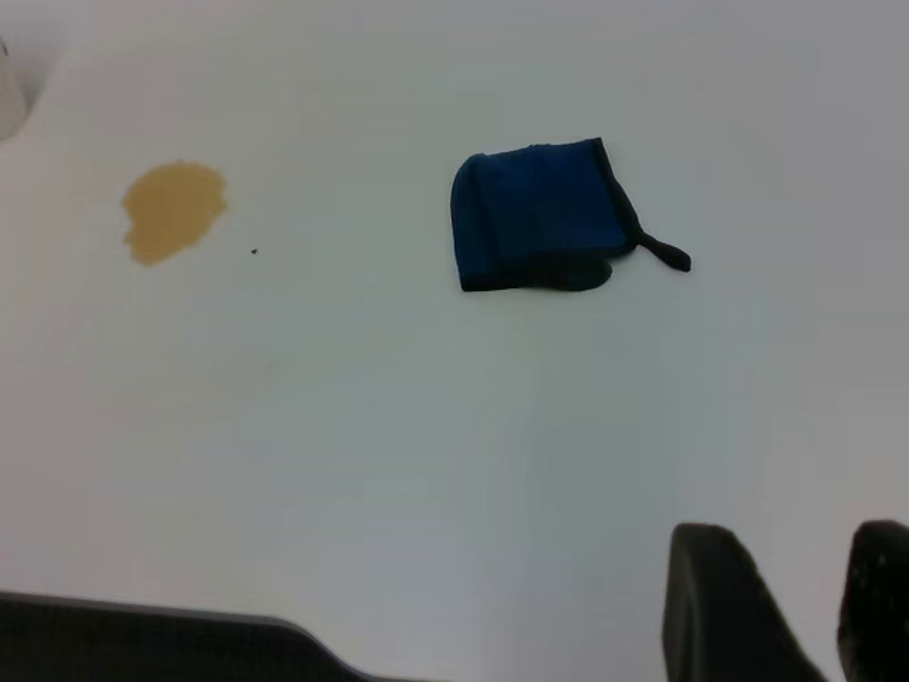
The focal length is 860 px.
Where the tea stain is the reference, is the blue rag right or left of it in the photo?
right

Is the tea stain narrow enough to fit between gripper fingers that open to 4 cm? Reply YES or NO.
NO.

